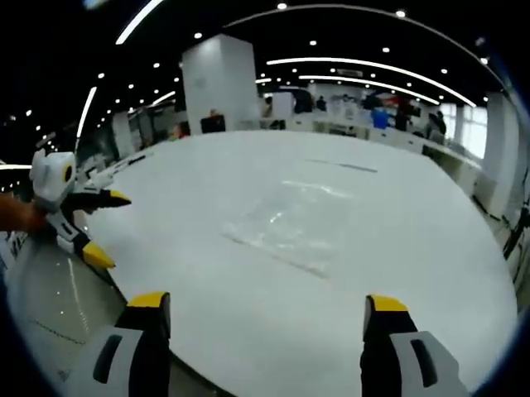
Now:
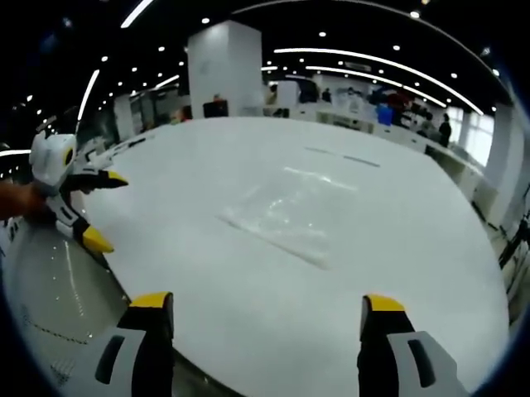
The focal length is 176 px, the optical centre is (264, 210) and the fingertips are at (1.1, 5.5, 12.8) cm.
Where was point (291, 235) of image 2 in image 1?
[293, 247]
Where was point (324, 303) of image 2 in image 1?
[325, 311]
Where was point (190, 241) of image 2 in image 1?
[192, 257]
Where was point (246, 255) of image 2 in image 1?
[249, 269]
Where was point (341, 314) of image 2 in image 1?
[342, 321]
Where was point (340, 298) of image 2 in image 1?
[342, 305]
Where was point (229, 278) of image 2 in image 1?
[233, 291]
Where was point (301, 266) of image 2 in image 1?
[302, 277]
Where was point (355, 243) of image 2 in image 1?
[356, 250]
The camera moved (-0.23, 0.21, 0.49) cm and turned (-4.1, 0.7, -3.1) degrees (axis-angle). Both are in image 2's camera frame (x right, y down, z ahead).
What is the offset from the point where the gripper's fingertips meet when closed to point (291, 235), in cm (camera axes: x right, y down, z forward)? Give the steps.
Same point in image 1: (293, 247)
Lens distortion: small
Corrected for the turn = (293, 247) rotated by (4.1, -0.7, 3.1) degrees = (289, 235)
Disparity in x = 289 - 291 = -2 px, too small to triangulate
Depth ≈ 23.5 cm
Right of the camera = (x - centre x) * depth / focal length = (291 - 264) * 23.5 / 176 = 3.6 cm
Down from the camera = (y - centre y) * depth / focal length = (235 - 210) * 23.5 / 176 = 3.3 cm
Offset = (right, down, depth) - fingertips = (3.6, 3.3, 23.5) - (1.1, 5.5, 12.8) = (2.5, -2.2, 10.7) cm
Would the fingertips close on that exact spot? no
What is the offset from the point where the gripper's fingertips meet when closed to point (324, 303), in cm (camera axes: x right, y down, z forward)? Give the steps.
Same point in image 1: (325, 311)
Lens distortion: too large to triangulate
Depth ≈ 15.6 cm
Right of the camera ≈ 6.2 cm
Down from the camera ≈ 9.6 cm
Offset = (right, down, depth) - fingertips = (6.2, 9.6, 15.6) - (1.1, 5.5, 12.8) = (5.1, 4.1, 2.8) cm
Would the fingertips close on that exact spot? no
